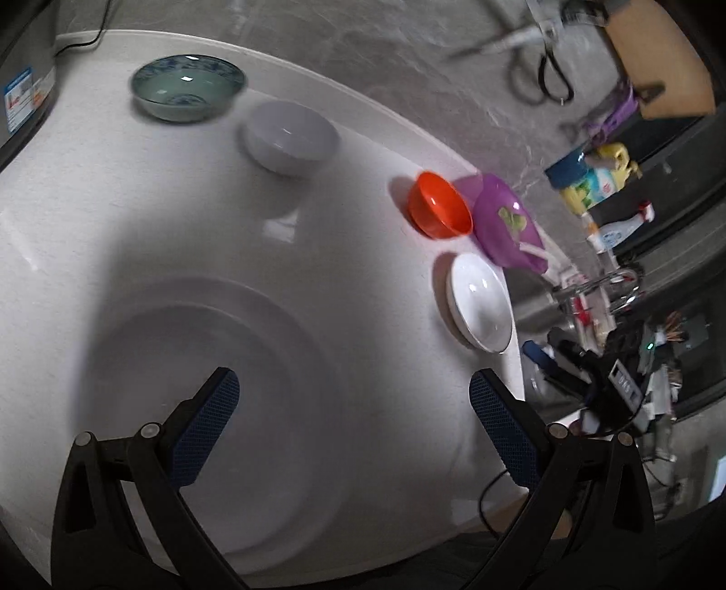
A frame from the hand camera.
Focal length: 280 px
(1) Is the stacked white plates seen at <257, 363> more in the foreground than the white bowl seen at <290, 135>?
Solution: yes
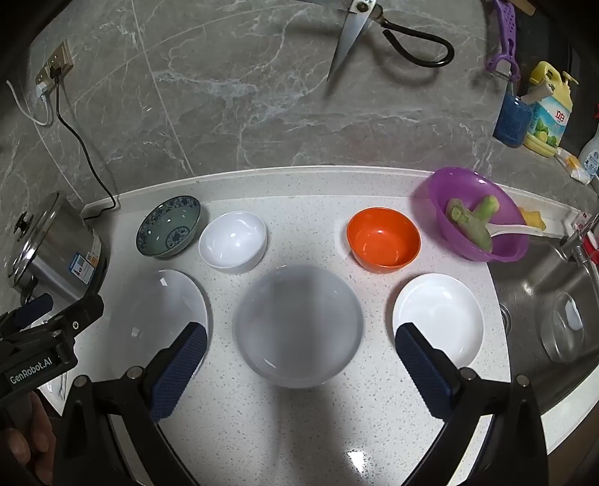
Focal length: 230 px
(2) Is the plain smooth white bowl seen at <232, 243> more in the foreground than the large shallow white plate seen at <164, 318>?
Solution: no
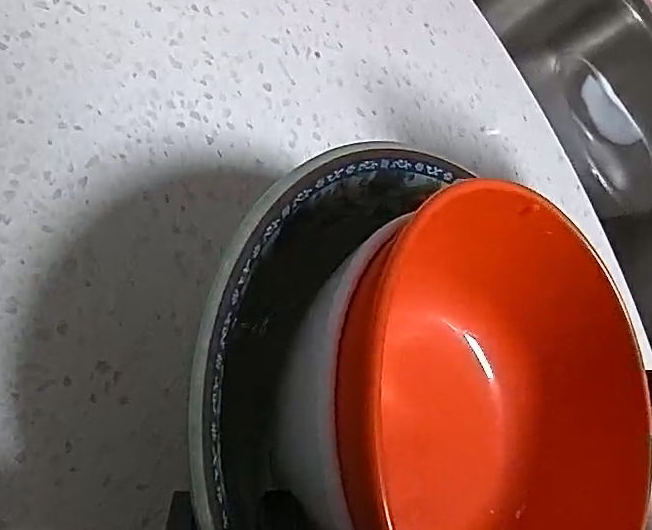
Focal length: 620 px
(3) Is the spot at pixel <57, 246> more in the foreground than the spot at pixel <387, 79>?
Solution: yes
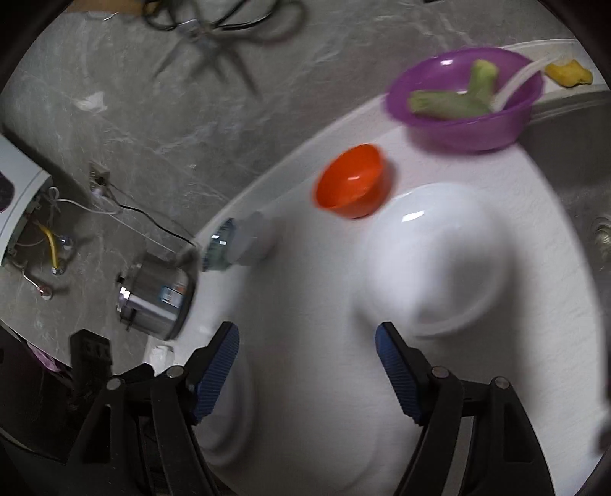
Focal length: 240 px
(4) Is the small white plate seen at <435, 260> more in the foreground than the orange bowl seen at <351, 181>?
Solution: yes
